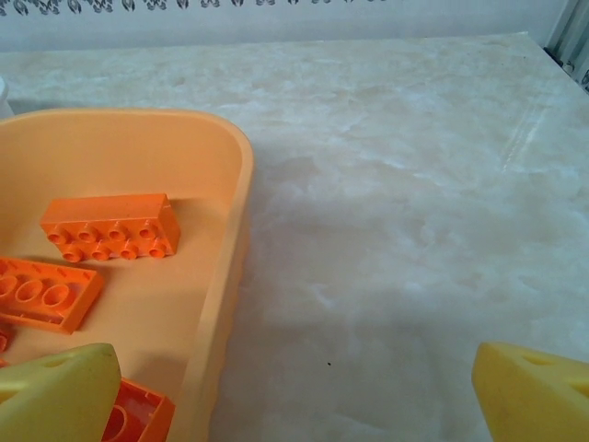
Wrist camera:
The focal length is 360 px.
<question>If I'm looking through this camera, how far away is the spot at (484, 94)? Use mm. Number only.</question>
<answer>319</answer>
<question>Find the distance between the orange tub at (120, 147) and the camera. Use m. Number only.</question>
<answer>0.209</answer>
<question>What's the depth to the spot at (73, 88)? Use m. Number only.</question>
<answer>0.354</answer>
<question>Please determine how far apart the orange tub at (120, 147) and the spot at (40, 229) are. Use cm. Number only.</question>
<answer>7.6</answer>
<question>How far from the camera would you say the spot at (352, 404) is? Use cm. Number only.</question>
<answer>15.8</answer>
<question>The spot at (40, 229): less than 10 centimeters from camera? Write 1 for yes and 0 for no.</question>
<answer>0</answer>
